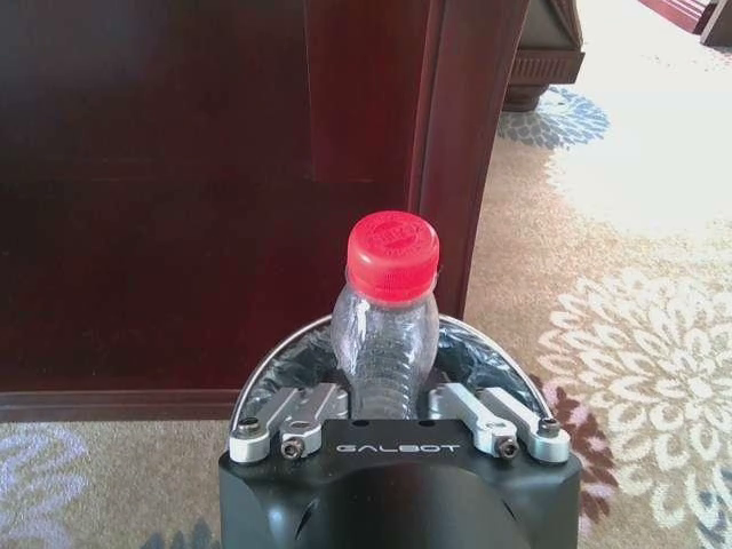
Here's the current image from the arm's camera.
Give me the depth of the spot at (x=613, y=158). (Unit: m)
Approximately 1.041 m.

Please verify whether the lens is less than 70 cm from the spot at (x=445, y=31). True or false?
true

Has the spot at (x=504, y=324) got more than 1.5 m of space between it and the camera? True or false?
false

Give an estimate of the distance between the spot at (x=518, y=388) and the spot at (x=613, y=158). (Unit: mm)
Roughly 931 mm.

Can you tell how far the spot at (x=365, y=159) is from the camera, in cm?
Depth: 76.3 cm.

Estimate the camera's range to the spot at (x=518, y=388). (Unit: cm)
I'd say 32.7 cm.

